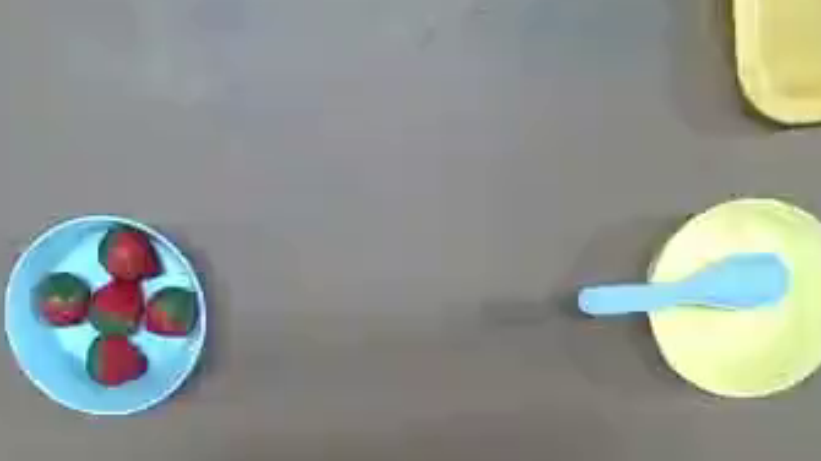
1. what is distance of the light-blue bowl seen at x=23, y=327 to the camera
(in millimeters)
About 570 mm from the camera.
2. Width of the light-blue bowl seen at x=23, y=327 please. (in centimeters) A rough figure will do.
Something like 12 cm.
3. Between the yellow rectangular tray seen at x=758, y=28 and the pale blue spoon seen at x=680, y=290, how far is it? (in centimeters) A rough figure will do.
About 16 cm.
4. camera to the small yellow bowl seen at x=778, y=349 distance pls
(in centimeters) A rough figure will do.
Depth: 58 cm.
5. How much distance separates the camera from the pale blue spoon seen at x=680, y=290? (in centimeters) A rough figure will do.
Close to 56 cm.
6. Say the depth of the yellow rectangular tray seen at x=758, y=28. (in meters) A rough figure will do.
Roughly 0.55 m from the viewpoint.
